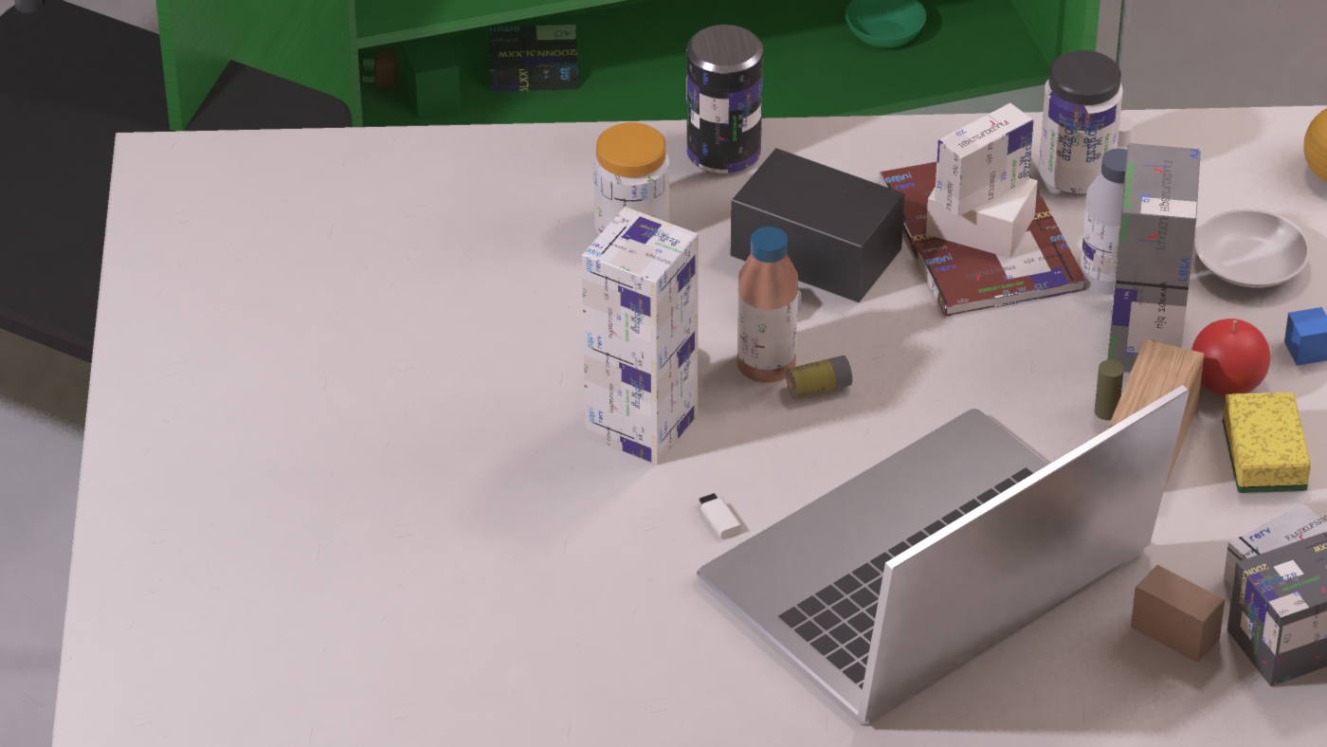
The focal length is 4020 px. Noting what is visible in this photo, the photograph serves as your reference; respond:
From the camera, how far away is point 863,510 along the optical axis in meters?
3.22

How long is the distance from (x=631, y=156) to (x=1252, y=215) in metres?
0.54

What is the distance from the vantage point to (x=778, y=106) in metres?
4.81

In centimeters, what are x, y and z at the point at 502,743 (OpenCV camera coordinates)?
(-12.2, 28.1, 305.6)

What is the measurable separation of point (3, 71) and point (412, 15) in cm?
57.1

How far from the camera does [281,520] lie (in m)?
3.23

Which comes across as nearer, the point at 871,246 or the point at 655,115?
the point at 871,246

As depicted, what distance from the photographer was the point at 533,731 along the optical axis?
10.056ft

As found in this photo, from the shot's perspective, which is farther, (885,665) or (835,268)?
(835,268)

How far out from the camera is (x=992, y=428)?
3.29 meters

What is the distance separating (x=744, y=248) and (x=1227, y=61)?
62.84 inches

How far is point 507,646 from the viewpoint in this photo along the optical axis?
3130 millimetres

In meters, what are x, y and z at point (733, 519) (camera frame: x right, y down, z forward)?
(0.056, 0.117, 3.220)

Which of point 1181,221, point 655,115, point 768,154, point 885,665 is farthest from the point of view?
point 655,115

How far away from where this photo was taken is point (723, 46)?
3486mm

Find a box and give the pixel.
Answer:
(984,159)

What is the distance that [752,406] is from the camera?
333.0 centimetres

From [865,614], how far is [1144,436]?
0.861ft
